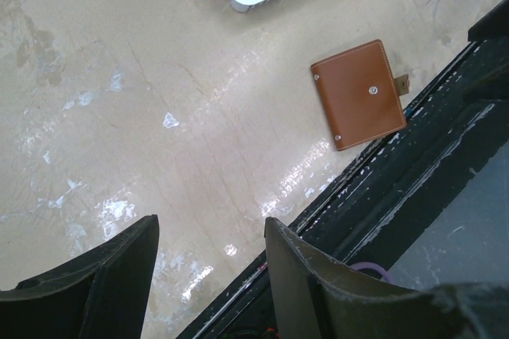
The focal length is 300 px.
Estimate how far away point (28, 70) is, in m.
0.311
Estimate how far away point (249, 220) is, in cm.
34.7
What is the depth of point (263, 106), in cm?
34.6
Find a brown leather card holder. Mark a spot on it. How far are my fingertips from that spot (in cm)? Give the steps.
Where the fingertips would meet: at (210, 222), depth: about 14.8 cm
Brown leather card holder: at (353, 80), depth: about 33.8 cm
Ahead = object depth - fingertip depth = 33.8 - 14.8 = 19.0 cm
Right of the fingertips: about 15.0 cm
Down from the fingertips: about -12.6 cm
Total distance = sqrt(ahead^2 + right^2 + down^2) = sqrt(19.0^2 + 15.0^2 + (-12.6)^2) = 27.3 cm
